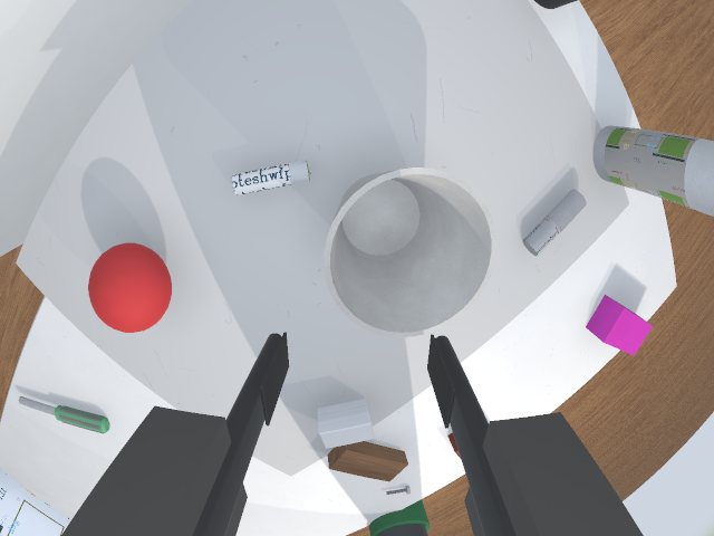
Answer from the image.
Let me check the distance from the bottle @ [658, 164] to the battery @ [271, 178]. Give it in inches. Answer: 10.8 inches
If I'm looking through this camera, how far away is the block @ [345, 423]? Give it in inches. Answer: 11.0 inches
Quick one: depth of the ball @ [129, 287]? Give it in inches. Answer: 7.1 inches
